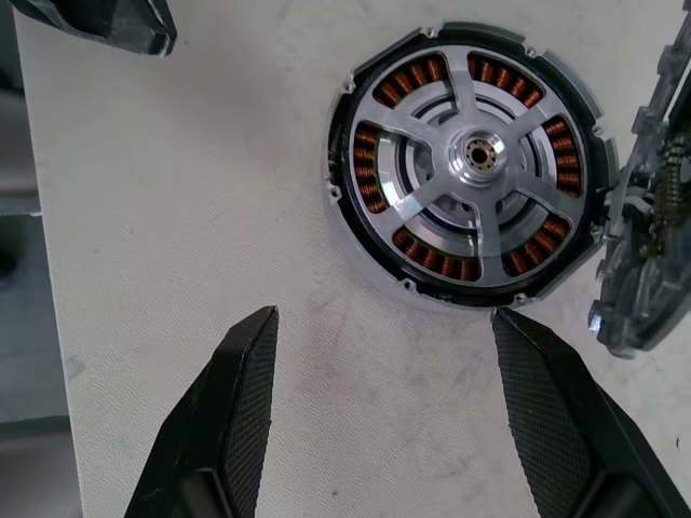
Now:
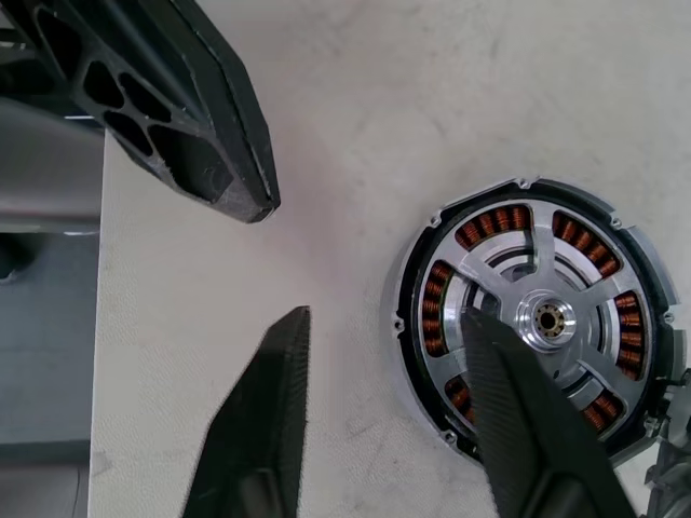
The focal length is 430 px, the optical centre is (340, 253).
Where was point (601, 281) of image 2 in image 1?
[527, 112]
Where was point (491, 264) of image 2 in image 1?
[416, 116]
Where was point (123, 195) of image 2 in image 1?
[53, 113]
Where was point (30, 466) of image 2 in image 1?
[40, 438]
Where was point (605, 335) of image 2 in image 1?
[540, 161]
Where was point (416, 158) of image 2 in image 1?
[342, 38]
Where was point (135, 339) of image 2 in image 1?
[87, 248]
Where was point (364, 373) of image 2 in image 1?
[318, 249]
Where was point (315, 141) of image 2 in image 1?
[239, 36]
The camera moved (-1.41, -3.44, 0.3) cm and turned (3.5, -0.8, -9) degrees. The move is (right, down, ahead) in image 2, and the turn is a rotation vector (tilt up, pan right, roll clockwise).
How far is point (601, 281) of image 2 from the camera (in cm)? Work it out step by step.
In image 1: (527, 112)
Lens distortion: small
Corrected for the turn = (527, 112) rotated by (-3.5, 0.8, 9) degrees = (549, 171)
Parallax in y = 171 − 281 = -110 px
Pixels from centre = 171 − 253 = -82 px
Depth = (focal length × move down − pixels from centre × move ahead) / parallax = (430 × (-3.44) − (-82) × 0.3) / (-110) = (-1479.2 − (-24.6)) / (-110) = -1454.6 / (-110) = 13.2 cm
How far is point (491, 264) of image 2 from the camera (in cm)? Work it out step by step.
In image 1: (416, 116)
Lens distortion: small
Corrected for the turn = (416, 116) rotated by (-3.5, 0.8, 9) degrees = (439, 158)
Parallax in y = 158 − 264 = -106 px
Pixels from centre = 158 − 253 = -95 px
Depth = (focal length × move down − pixels from centre × move ahead) / parallax = (430 × (-3.44) − (-95) × 0.3) / (-106) = (-1479.2 − (-28.5)) / (-106) = -1450.7 / (-106) = 13.7 cm
